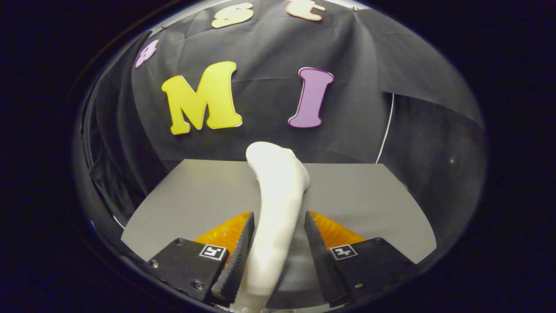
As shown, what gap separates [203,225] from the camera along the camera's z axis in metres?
0.13

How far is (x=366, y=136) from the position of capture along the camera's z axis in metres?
0.56

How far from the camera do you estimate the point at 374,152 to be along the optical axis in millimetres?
586

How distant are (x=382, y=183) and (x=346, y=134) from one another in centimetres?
43.9

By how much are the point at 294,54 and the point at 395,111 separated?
0.51 m

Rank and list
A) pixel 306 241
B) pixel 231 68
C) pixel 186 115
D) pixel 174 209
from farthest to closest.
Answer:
1. pixel 186 115
2. pixel 231 68
3. pixel 174 209
4. pixel 306 241

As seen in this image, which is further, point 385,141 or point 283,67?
point 385,141

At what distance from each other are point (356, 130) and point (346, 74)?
0.976ft

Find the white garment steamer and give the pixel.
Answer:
[278, 182]

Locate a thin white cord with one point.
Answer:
(387, 130)

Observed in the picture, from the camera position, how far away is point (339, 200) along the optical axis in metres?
0.18

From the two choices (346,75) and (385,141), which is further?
(385,141)

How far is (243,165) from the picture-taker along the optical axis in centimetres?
26.5

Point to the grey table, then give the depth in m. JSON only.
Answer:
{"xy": [369, 195], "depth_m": 0.176}

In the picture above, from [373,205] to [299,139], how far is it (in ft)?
1.64

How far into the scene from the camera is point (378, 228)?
117mm

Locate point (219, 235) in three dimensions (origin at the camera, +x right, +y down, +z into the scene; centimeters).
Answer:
(-5.1, 7.2, 8.9)

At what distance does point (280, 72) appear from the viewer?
434mm

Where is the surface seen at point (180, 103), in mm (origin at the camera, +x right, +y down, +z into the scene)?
(-426, -265, 423)

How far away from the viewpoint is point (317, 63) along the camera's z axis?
1.358 feet
